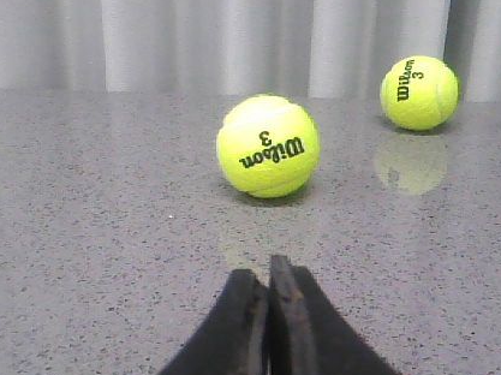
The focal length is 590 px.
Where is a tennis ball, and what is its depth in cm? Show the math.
Pixel: (267, 136)
Endpoints: (216, 146), (318, 146)
Size in pixels = 318 - 216 = 102 px
Actual size ≈ 6.6 cm
Distance = focal length * actual size / size in pixels = 590 * 6.6 / 102 = 38.2 cm
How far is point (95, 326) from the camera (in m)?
0.265
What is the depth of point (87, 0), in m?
0.646
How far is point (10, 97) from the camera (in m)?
0.634
